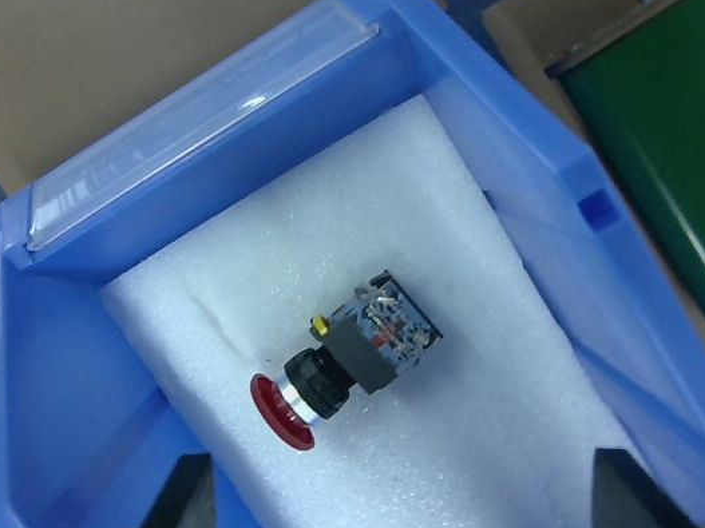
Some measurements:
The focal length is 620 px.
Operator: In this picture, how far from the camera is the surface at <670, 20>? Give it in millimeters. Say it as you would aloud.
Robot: Two hundred twenty-one millimetres.
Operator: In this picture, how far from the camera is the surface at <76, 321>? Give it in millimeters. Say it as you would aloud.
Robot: Two hundred fifty-seven millimetres.
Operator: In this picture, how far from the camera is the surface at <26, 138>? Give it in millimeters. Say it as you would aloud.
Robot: Two hundred ninety-five millimetres.
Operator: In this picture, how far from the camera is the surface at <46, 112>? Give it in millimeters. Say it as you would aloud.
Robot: Two hundred ninety-three millimetres.
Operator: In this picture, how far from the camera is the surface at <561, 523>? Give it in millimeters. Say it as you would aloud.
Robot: Two hundred ninety millimetres.
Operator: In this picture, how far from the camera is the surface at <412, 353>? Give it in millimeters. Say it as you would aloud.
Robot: Two hundred fifty-one millimetres.
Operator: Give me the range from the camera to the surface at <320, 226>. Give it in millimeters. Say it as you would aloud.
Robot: Two hundred seventy-two millimetres.
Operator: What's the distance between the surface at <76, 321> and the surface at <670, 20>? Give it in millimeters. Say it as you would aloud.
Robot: Two hundred fifty-seven millimetres.
